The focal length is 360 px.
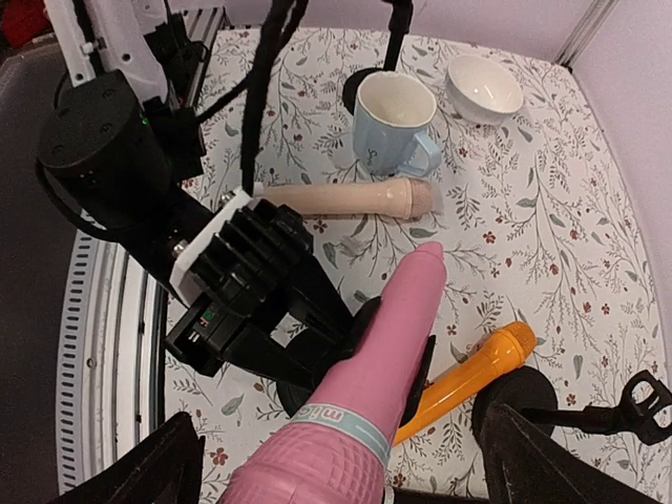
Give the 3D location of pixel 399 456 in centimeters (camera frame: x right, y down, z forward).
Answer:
(6.4, 21.2, 32.2)

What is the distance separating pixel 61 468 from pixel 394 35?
63.4 centimetres

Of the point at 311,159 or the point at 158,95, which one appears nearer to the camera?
the point at 158,95

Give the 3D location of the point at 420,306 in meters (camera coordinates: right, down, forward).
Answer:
(0.039, 0.026, 0.163)

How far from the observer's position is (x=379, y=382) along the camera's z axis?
11.8 centimetres

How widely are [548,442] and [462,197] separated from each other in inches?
15.79

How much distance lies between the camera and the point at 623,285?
416mm

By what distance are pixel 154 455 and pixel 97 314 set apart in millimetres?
355

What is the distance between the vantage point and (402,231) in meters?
0.410

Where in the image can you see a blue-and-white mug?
(391,121)

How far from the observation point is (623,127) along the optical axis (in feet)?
1.615

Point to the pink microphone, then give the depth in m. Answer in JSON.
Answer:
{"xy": [404, 336], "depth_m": 0.143}

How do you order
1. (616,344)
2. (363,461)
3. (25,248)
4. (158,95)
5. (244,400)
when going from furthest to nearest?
(616,344) > (25,248) > (244,400) > (158,95) > (363,461)

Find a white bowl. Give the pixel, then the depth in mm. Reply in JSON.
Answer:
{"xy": [485, 86], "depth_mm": 467}

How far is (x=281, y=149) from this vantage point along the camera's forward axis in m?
0.435

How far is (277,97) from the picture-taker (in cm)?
46.6

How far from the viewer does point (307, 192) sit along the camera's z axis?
0.383m

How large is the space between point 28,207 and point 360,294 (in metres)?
0.474

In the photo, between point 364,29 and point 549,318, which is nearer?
point 549,318

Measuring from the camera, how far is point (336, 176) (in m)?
0.428
